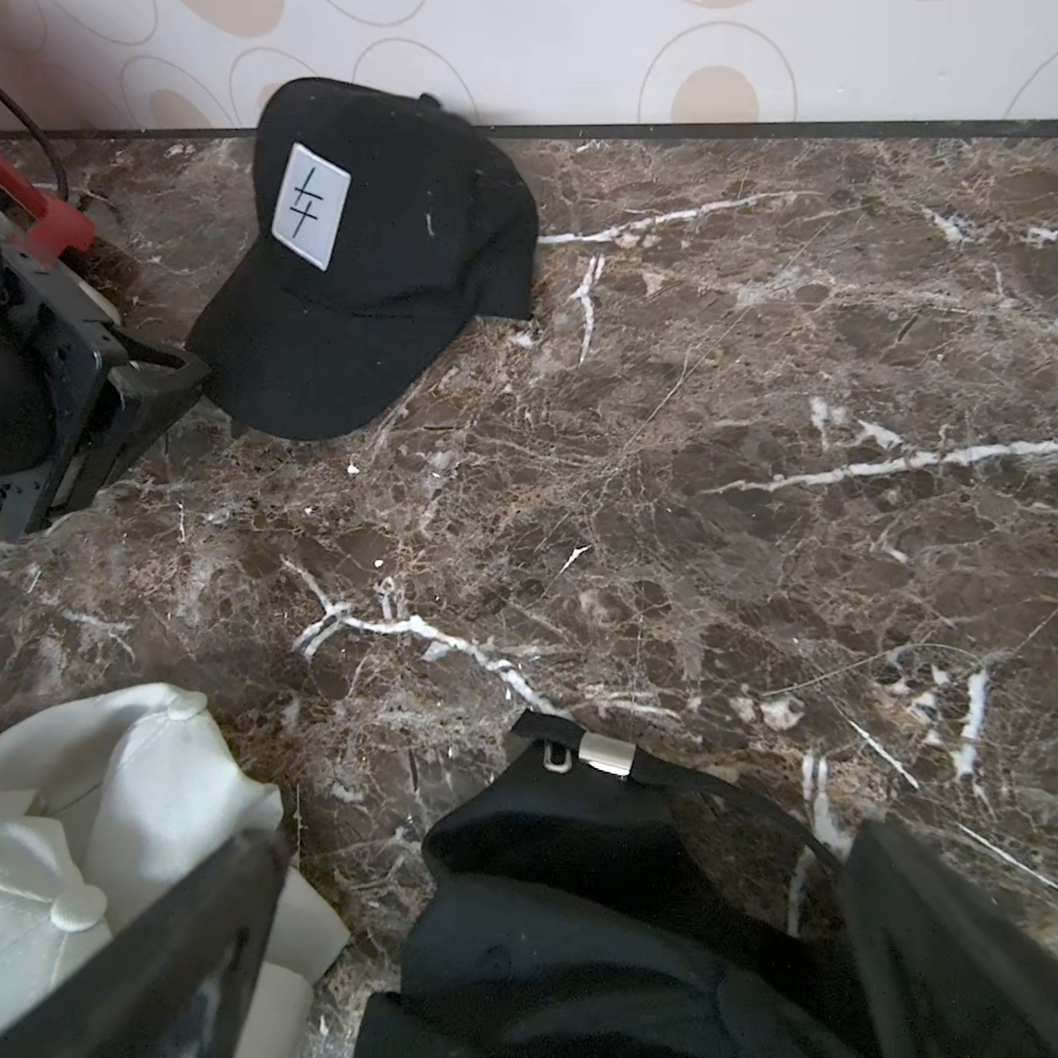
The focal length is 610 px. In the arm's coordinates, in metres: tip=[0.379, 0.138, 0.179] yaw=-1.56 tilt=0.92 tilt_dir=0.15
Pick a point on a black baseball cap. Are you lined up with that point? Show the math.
Black baseball cap: at (398, 217)
Spot straight below the gripper: (638, 837)
Gap right in the image ~ -0.113 m
Gap up in the image ~ 0.276 m
Image right, in the arm's axes = (cos(yaw), sin(yaw)) = (cos(-1.56), sin(-1.56)) = (0.011, -1.000)
Image up, in the arm's axes = (-sin(yaw), cos(yaw)) = (1.000, 0.011)
Move = gap right * image right + gap up * image up = -0.113 * (0.011, -1.000) + 0.276 * (1.000, 0.011) = (0.275, 0.116) m
Target = tip + move = (0.379, 0.138) + (0.275, 0.116) = (0.654, 0.254) m
Distance to move = sqrt(0.275**2 + 0.116**2) = 0.298 m
Lined up (within 0.02 m)? 0.298 >= 0.02, so no
